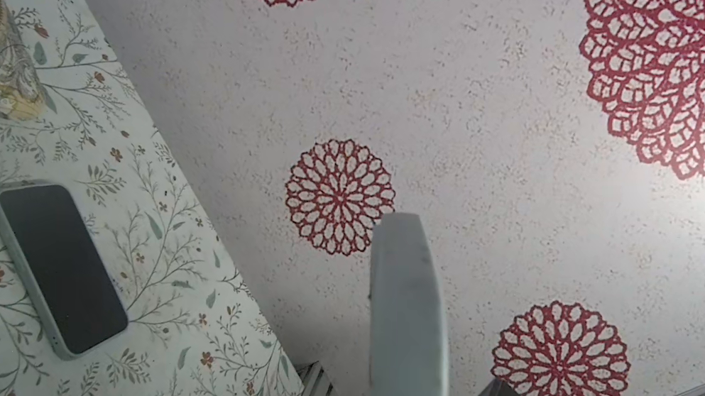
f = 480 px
Question: How far is the phone at pixel column 33, row 211 from me, looking through this camera? I need it in centimetres.
Answer: Roughly 42cm.

Question: The phone at pixel column 33, row 211: how long? I need it in centimetres.
Answer: Roughly 15cm.

Question: the phone at pixel column 33, row 211 how wide
I need it in centimetres.
Answer: Roughly 7cm.

